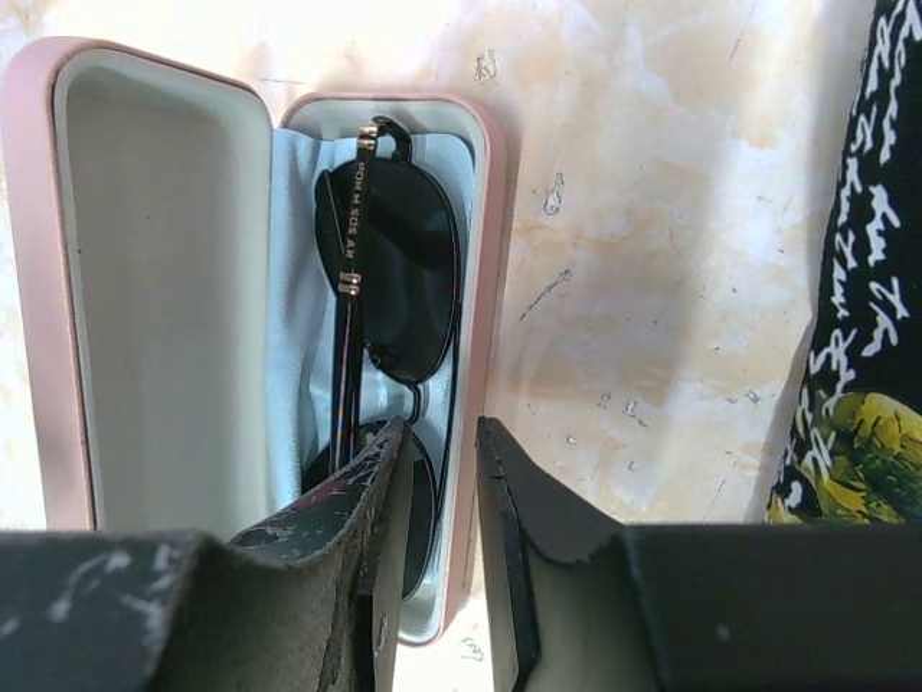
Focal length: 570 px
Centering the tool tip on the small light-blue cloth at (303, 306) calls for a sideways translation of 0.041 m left.
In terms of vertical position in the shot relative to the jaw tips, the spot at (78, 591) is further down.
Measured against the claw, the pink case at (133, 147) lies left.
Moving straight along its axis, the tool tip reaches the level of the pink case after 0.028 m.
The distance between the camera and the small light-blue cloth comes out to 0.160 m.
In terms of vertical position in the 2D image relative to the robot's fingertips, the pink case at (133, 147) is further up.
